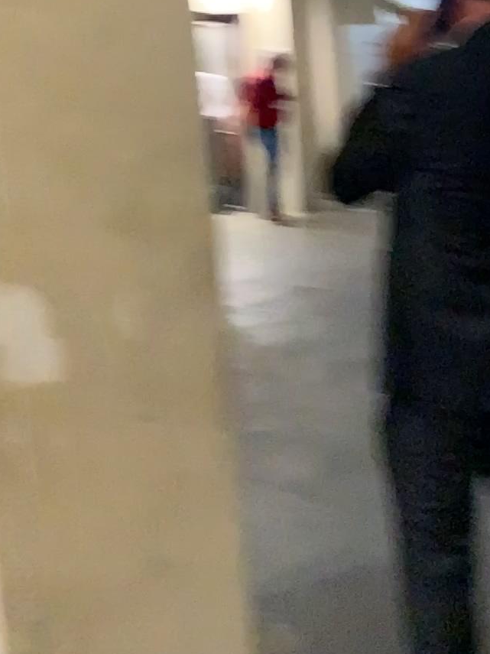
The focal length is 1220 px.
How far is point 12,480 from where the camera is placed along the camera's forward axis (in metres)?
2.29

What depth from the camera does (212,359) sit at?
258 centimetres

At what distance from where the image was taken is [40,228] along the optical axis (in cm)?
227

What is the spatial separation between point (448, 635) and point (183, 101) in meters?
1.16

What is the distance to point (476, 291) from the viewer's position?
7.49 feet

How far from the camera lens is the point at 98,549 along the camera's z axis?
2.42 meters

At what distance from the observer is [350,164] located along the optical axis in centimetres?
229

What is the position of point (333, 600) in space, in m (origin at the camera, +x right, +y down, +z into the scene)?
(0.25, 0.77, 3.54)

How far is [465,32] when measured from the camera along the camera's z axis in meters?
2.22

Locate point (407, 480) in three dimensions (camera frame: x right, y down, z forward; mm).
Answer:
(311, 291, 2357)

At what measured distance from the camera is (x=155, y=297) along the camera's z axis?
2450mm

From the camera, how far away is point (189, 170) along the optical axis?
246cm

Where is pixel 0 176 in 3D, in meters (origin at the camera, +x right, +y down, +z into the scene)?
(-0.43, -0.27, 2.21)
